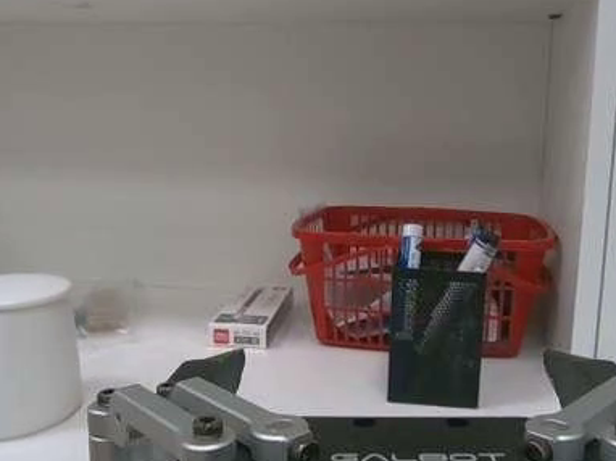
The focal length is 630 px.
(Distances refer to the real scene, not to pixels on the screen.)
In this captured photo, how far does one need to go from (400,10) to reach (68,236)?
20.10 inches

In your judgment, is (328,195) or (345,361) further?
(328,195)

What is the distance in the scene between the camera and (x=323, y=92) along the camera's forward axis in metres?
0.74

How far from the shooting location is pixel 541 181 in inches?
27.47

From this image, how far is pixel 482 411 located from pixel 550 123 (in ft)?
1.07

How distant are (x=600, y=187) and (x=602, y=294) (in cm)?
8.4

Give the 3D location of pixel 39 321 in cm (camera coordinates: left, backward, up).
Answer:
(18.2, -45.0, -6.2)

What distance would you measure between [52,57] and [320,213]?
0.39 metres

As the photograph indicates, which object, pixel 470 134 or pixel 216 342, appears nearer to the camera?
pixel 216 342

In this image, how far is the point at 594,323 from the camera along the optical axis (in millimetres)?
482

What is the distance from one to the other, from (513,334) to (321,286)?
18.4cm

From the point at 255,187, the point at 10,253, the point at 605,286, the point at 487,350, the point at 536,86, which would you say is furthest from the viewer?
the point at 10,253

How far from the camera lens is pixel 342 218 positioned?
736mm

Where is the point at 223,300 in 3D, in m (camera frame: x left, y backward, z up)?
(0.098, -0.762, -0.083)

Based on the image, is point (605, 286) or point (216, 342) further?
point (216, 342)

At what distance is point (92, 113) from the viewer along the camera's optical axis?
0.81 meters

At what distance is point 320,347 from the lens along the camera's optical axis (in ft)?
2.02

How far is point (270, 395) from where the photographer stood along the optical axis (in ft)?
1.67

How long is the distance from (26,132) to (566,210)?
66.0cm

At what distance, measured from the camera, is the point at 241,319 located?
24.78 inches

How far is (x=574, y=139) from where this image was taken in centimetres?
52.0

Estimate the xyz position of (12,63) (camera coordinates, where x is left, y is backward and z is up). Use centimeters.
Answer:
(36.8, -81.8, 20.9)

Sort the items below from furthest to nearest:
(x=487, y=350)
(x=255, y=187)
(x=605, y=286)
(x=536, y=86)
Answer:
(x=255, y=187) → (x=536, y=86) → (x=487, y=350) → (x=605, y=286)
